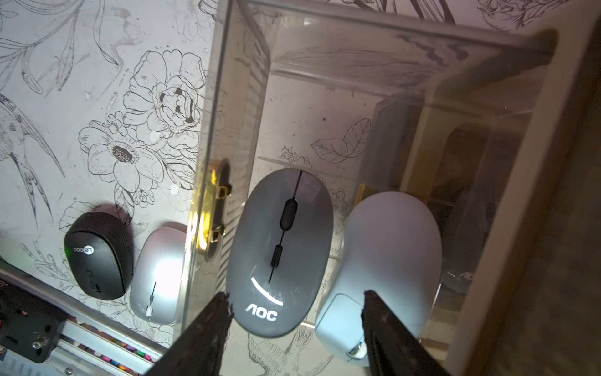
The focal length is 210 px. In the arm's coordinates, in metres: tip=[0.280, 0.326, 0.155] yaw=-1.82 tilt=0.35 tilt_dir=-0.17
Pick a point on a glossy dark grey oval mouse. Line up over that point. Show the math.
Glossy dark grey oval mouse: at (282, 239)
Where the gripper would land: (298, 271)
Error right in the picture ≈ -0.010 m
Error up in the picture ≈ 0.017 m
Picture right, in the arm's axes = (cos(yaw), sin(yaw)) = (cos(-1.82), sin(-1.82)) = (-0.247, -0.969)
Picture up, in the arm's axes = (-sin(yaw), cos(yaw)) = (0.969, -0.247)
Move = error right × picture right + error up × picture up = -0.010 × (-0.247, -0.969) + 0.017 × (0.969, -0.247) = (0.019, 0.005) m
Target = tip + move = (0.280, 0.326) + (0.019, 0.005) = (0.299, 0.331) m
Length of the move = √(0.019² + 0.005²) = 0.01965 m
Lined up before moving (within 0.02 m)? 0.01965 < 0.02, so yes
